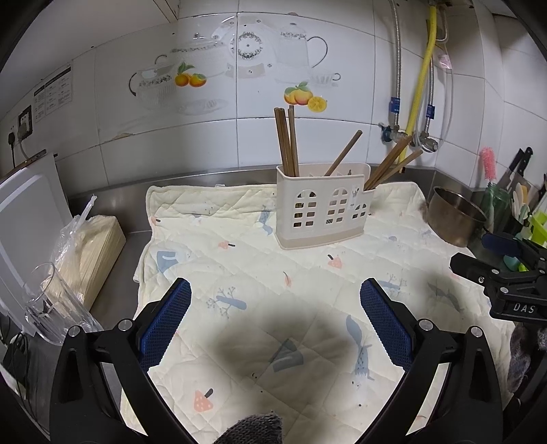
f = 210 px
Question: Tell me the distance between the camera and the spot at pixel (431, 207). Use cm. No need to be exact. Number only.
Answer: 44

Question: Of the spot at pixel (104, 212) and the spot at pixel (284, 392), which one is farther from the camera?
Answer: spot at pixel (104, 212)

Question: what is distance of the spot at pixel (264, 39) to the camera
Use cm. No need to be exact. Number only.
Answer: 31

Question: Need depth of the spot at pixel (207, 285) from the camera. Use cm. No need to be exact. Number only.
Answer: 31

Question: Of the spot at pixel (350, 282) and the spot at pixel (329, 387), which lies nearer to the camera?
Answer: spot at pixel (329, 387)

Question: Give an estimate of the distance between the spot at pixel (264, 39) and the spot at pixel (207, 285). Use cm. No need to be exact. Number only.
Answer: 48

